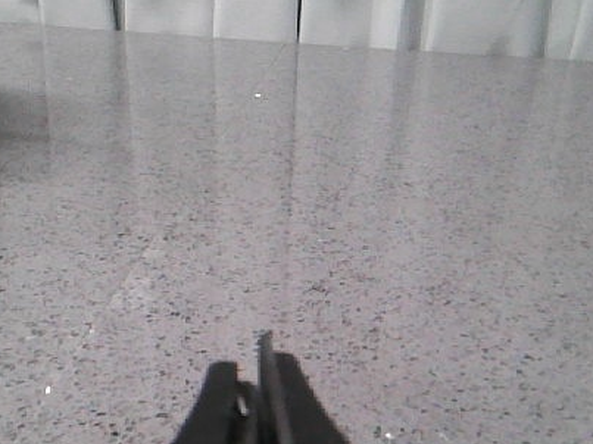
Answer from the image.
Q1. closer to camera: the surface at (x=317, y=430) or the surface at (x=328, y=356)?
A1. The surface at (x=317, y=430)

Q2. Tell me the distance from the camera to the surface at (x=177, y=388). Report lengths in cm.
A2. Approx. 25.0 centimeters

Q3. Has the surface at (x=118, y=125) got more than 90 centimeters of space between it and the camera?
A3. No

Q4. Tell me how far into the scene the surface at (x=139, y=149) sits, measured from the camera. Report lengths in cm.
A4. Approx. 45.7 centimeters

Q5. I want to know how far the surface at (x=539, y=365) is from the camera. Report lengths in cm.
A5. Approx. 27.8 centimeters

